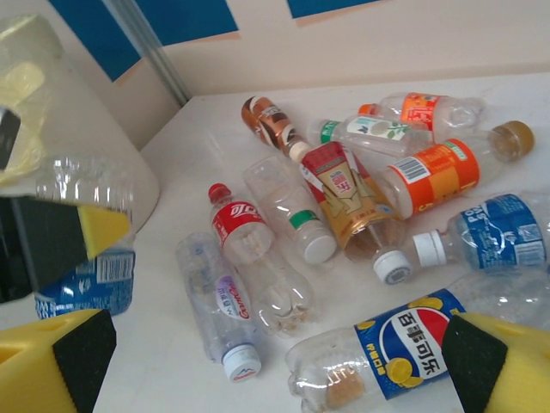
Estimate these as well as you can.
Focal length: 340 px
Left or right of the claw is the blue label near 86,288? left
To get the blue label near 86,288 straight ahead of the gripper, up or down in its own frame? down
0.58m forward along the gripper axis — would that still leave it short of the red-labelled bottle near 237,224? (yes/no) No
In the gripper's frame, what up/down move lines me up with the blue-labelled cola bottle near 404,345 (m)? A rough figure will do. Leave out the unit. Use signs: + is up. -0.12
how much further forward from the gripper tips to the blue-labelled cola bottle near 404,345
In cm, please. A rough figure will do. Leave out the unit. 10
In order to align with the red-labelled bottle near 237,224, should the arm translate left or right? left
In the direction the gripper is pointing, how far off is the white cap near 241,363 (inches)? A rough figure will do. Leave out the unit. 5
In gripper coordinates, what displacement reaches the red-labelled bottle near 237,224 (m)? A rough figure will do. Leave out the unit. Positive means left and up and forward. [0.04, -0.12, 0.26]
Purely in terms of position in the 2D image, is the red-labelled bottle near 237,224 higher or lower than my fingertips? Higher
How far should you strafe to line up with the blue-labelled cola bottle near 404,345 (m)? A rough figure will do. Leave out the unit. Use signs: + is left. -0.09
